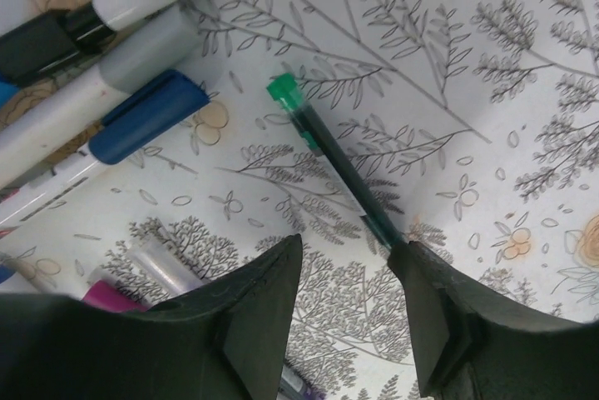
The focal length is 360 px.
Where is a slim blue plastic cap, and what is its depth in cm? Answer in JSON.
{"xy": [171, 97], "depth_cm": 11.0}
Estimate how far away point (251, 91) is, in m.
0.122
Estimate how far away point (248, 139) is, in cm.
13.0
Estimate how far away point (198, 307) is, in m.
0.078
